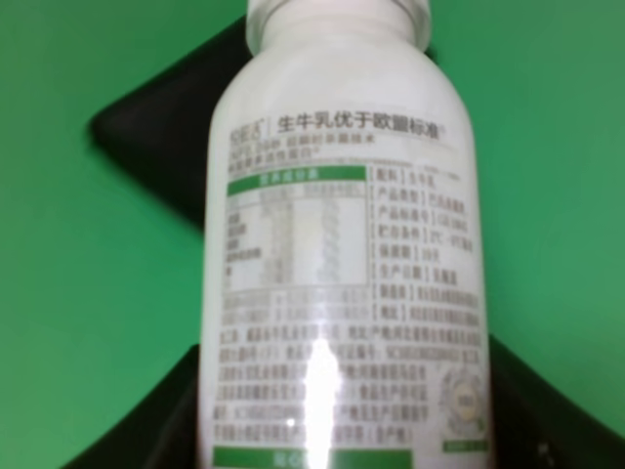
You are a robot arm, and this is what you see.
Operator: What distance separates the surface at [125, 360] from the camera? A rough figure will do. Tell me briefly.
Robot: 0.19 metres, roughly.
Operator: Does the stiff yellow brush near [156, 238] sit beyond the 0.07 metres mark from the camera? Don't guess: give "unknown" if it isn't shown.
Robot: unknown
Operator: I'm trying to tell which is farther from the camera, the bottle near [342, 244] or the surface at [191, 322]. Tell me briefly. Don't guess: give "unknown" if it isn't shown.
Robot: My answer is the surface at [191, 322].
